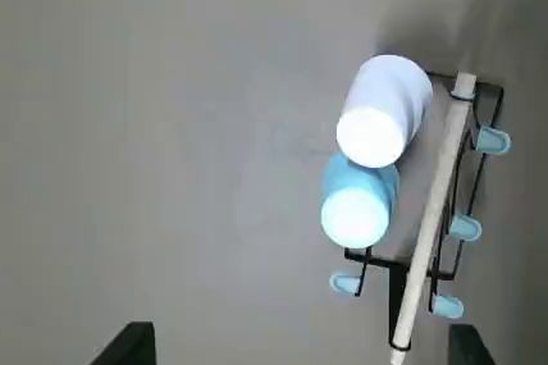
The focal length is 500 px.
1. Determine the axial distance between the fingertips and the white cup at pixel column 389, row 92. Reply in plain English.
The gripper's remaining advance to be level with the white cup at pixel column 389, row 92 is 0.266 meters.
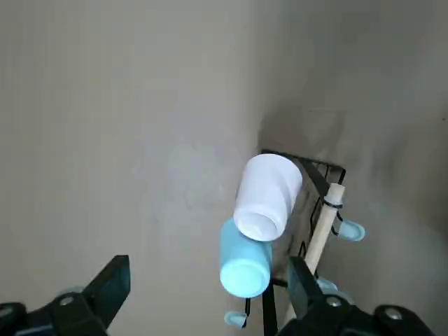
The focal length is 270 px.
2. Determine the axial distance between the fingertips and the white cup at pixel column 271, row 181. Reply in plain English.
The gripper's remaining advance to be level with the white cup at pixel column 271, row 181 is 0.155 meters.
